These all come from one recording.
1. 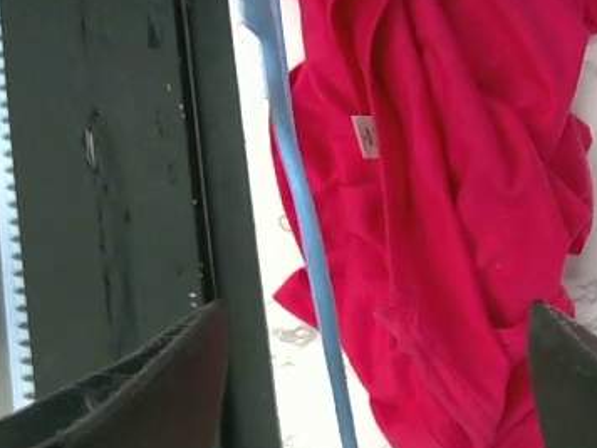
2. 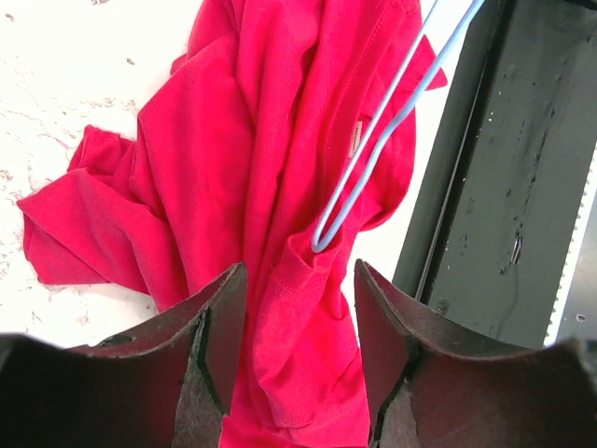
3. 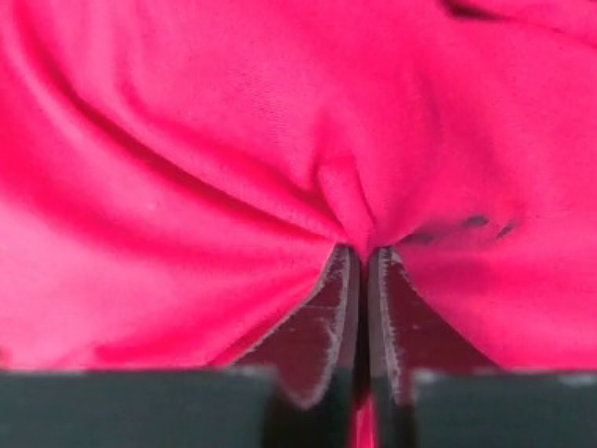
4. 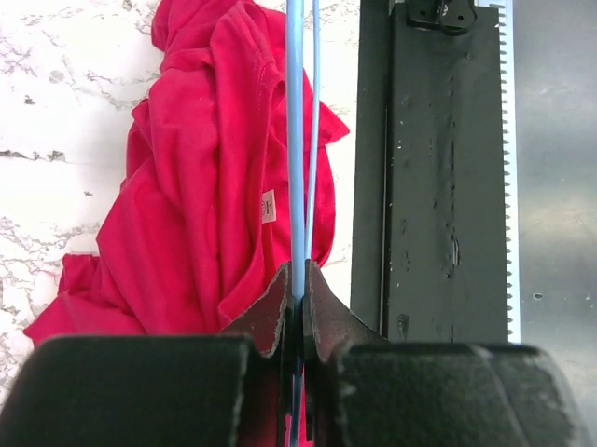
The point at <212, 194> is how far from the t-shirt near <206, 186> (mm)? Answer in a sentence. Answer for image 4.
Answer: I get 8 mm.
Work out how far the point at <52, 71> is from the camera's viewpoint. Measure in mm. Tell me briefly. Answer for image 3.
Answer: About 155 mm.
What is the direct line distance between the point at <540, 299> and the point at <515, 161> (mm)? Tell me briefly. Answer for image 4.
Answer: Around 136 mm, point to point.
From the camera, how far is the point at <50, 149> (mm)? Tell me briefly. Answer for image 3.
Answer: Close to 157 mm.
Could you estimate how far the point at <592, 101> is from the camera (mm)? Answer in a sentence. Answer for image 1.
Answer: That's 377 mm.
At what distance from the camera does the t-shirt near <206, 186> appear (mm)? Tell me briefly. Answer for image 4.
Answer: Close to 277 mm.
